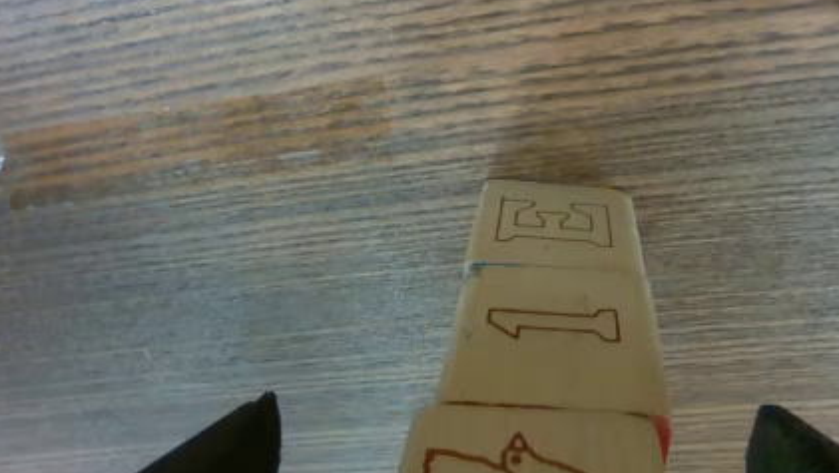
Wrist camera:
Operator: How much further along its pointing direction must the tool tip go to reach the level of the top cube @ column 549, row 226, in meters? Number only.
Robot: 0.032
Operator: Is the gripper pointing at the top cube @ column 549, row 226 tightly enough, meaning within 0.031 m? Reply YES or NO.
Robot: YES
